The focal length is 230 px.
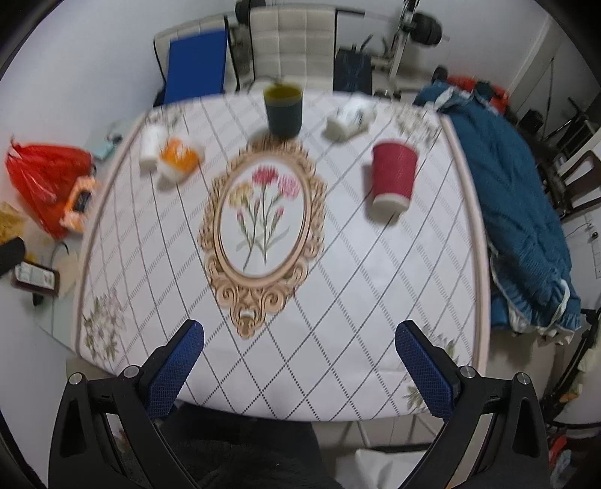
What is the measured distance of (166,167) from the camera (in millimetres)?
352

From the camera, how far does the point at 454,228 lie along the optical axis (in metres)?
0.37

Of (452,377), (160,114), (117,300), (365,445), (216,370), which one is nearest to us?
(452,377)

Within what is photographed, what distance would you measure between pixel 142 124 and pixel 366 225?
645 mm

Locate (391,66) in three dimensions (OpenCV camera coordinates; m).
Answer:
(0.811, -1.632, 1.380)

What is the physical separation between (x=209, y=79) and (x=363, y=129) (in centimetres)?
79.2

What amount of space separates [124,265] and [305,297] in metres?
0.35

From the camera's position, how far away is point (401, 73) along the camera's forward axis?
1.58 m

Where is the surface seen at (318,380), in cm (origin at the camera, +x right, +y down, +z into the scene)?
(3.0, 18.4, 30.5)

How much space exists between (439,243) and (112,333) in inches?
24.92

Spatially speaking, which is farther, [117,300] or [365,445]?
[365,445]

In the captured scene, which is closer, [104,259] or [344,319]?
[344,319]

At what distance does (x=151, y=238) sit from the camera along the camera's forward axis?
37.1 cm

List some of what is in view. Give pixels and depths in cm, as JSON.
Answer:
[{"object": "dark cup", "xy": [284, 109], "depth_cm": 34.4}, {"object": "counter", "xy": [338, 263], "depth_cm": 35.3}]

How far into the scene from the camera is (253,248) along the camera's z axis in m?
0.36

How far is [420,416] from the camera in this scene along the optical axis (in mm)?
823

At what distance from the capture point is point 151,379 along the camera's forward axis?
6.2cm

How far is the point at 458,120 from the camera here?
0.97m
